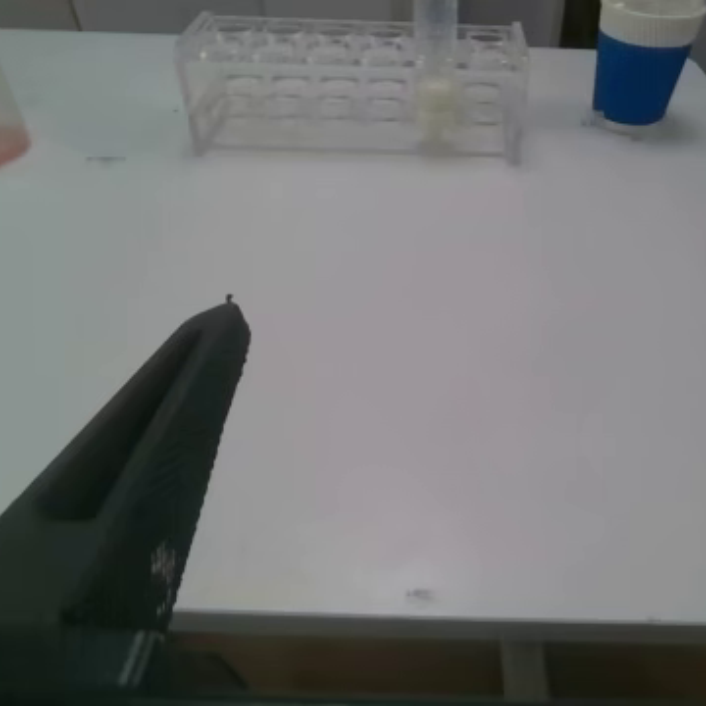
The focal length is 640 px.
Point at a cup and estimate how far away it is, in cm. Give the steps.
Position in the image: (648, 28)
Edges: (598, 58), (680, 66)
Size in the image = sqrt((680 - 598)^2 + (66 - 58)^2) = 82 px
Physical size ≈ 6.0 cm
Depth = focal length * physical size / size in the image = 640 * 6.0 / 82 = 46.8 cm
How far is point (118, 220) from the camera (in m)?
0.40
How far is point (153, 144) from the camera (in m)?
0.47
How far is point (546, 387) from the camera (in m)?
0.31
